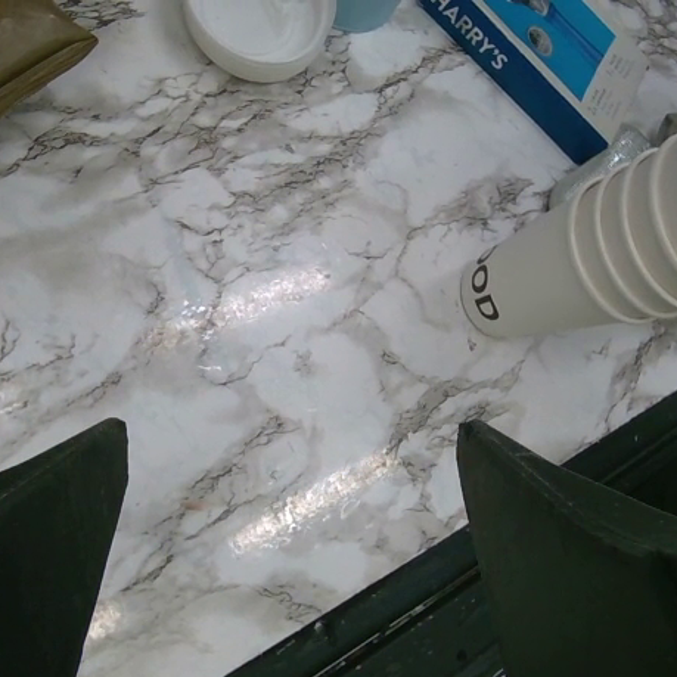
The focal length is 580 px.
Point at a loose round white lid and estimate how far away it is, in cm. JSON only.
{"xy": [258, 30], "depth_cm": 35.4}
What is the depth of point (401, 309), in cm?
39.3
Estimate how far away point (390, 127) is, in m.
0.412
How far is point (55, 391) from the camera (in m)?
0.299
